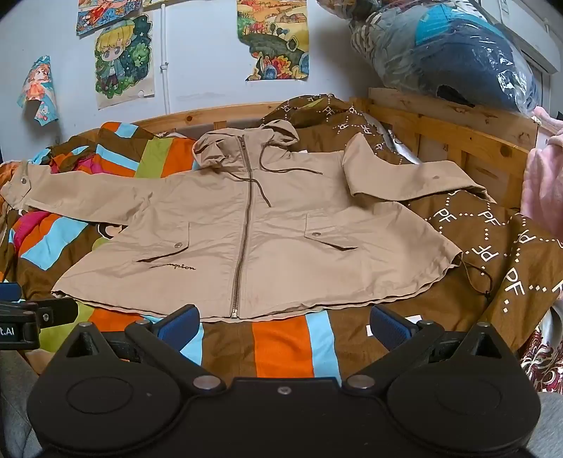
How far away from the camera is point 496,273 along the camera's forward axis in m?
0.237

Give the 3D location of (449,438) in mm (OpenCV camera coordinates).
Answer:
(32, 38, 32)

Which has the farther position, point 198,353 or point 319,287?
point 319,287

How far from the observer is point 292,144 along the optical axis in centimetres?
74.9

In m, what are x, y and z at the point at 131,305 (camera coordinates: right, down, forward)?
(-0.198, 0.081, 0.289)

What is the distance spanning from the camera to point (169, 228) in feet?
1.616

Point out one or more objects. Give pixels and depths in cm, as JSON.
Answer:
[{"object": "brown cover", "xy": [492, 239], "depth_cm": 27.6}]

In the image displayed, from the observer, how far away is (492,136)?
0.368 metres

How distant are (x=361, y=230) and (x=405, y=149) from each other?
1.195 feet

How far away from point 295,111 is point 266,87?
0.186m

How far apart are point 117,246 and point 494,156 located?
73.9 cm

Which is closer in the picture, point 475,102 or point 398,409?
point 398,409

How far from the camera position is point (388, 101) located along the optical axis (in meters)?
0.754

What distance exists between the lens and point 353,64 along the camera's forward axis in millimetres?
840

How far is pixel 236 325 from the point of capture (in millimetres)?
285

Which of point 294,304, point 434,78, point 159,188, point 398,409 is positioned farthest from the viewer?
point 159,188

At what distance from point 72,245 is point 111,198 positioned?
164mm

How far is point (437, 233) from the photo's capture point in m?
0.322
